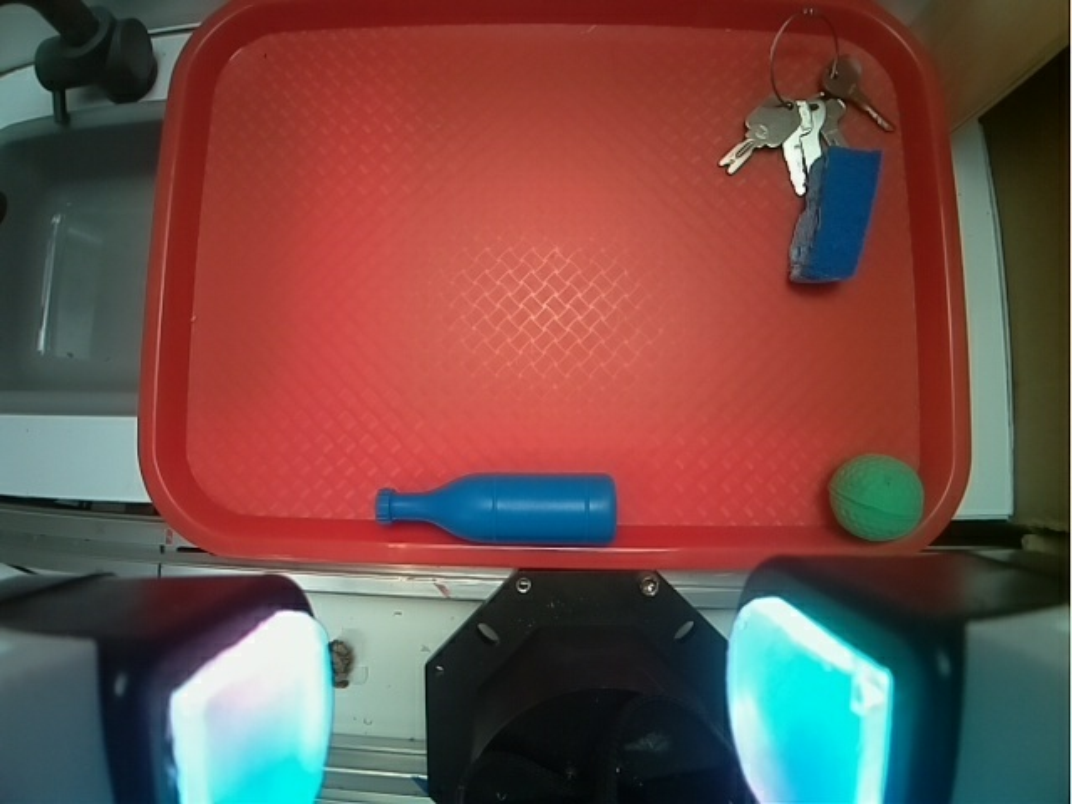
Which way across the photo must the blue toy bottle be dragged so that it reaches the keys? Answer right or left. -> right
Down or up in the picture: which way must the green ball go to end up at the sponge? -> up
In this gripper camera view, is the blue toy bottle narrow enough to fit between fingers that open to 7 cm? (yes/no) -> yes
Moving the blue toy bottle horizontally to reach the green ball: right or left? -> right
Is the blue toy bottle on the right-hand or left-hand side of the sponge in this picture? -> left
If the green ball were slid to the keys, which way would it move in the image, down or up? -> up
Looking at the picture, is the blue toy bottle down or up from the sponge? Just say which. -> down
